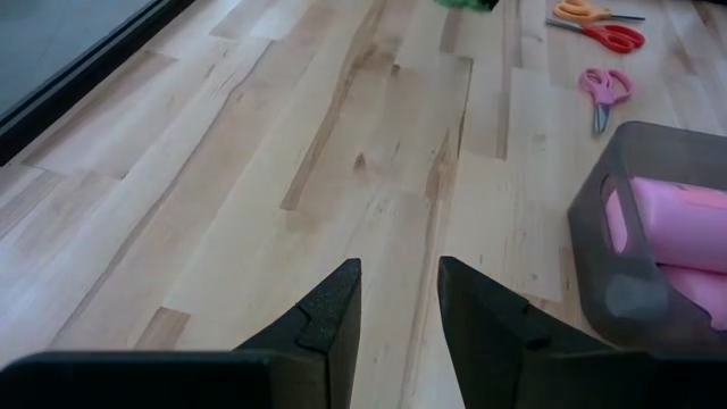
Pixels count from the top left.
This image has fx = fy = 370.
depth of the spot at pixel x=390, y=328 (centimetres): 24.3
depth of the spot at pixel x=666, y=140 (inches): 10.0
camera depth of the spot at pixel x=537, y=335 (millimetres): 62
